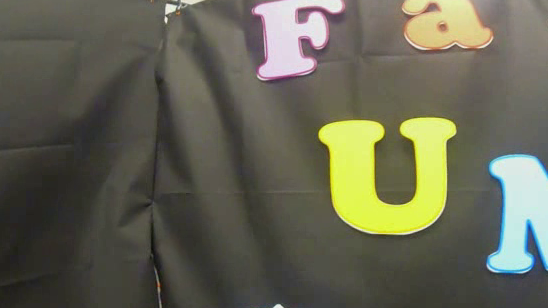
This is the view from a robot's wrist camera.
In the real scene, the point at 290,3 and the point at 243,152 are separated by 0.559 metres, point to point.
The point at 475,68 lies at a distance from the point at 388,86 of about 0.243 metres.
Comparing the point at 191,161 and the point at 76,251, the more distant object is the point at 191,161.
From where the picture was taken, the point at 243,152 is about 0.873 metres away.
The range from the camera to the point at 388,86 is 0.792 metres.
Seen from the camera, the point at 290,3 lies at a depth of 0.923 metres.
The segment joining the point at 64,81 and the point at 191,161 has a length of 0.468 metres.
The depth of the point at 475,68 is 0.699 metres.
